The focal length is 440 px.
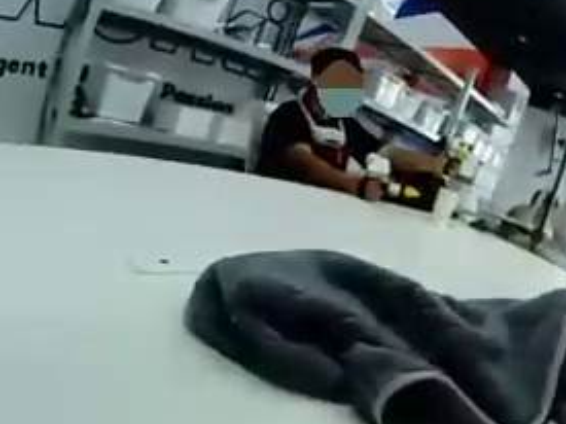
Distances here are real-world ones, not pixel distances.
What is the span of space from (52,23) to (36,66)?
0.255m

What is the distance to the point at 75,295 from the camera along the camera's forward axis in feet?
0.954

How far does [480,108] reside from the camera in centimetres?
412.4

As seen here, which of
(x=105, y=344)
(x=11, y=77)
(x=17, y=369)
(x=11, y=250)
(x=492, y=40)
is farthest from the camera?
(x=492, y=40)

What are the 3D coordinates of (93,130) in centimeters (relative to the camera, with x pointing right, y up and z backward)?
(-88.4, 41.0, -189.4)

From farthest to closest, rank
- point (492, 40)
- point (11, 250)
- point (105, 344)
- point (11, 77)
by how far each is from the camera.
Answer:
1. point (492, 40)
2. point (11, 77)
3. point (11, 250)
4. point (105, 344)

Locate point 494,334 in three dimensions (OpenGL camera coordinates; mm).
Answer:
(165, -91, -301)

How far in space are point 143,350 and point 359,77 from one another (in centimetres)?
175.5

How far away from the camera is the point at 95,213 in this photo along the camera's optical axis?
489mm

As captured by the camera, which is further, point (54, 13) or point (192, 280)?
point (54, 13)

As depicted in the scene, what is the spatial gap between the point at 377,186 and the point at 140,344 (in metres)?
1.241

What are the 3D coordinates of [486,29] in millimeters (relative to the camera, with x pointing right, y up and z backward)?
(2056, 2047, -4017)

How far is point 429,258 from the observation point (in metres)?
0.808

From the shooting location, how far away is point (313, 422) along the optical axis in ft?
0.744

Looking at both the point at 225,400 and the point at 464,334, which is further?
the point at 464,334

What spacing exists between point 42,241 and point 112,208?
0.544 feet

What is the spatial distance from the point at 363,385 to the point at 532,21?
4361 millimetres

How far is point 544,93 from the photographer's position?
16.374ft

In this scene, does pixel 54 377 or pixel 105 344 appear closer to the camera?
pixel 54 377

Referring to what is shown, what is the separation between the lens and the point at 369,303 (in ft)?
1.024

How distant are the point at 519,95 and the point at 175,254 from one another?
549.3 cm

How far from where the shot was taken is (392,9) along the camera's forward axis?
9.146 ft

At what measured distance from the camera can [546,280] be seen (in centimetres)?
110.1
